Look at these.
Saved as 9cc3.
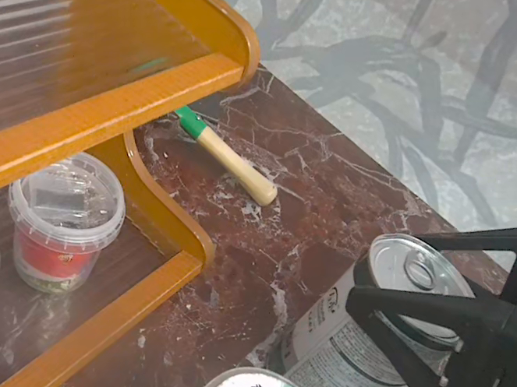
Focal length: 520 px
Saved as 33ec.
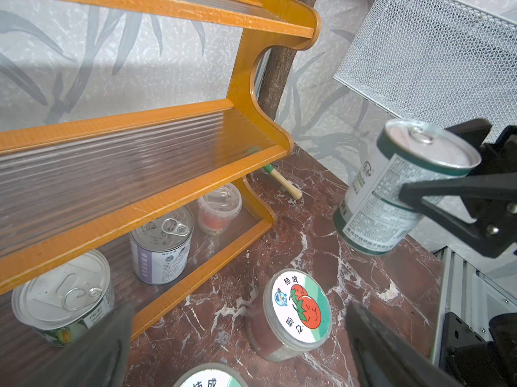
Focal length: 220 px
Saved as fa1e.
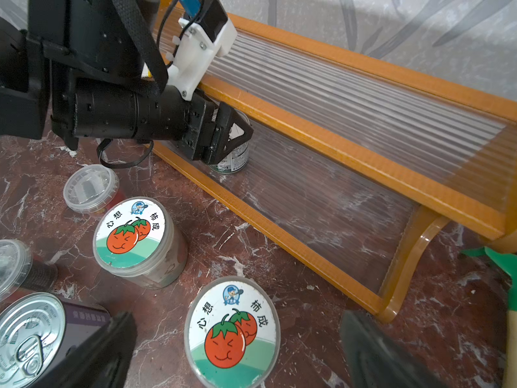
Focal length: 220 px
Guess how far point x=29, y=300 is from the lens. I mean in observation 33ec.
17.5 centimetres
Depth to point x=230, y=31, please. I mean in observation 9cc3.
32.2 centimetres
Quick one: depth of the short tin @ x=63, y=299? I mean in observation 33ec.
18.6 centimetres
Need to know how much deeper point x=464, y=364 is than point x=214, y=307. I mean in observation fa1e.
6.4 centimetres
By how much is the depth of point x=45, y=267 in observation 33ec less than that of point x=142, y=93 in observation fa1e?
6.6 centimetres
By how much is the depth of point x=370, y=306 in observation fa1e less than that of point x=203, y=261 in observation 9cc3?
13.5 centimetres
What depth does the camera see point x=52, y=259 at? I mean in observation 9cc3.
29.2 centimetres
